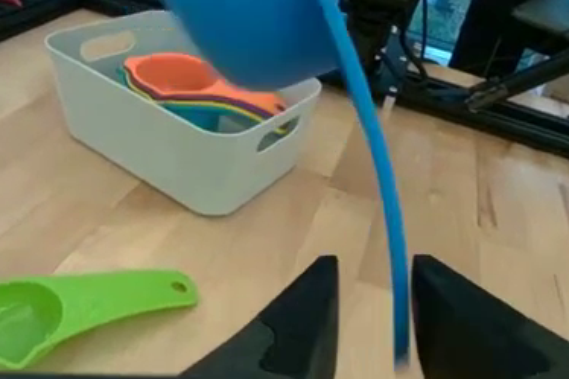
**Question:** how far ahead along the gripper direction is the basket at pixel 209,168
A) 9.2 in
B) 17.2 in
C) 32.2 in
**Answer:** A)

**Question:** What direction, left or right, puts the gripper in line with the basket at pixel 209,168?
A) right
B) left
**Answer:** B)

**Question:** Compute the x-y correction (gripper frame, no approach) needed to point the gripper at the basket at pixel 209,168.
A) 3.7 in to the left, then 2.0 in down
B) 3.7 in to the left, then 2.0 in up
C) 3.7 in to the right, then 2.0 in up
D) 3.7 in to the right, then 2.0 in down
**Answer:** A)

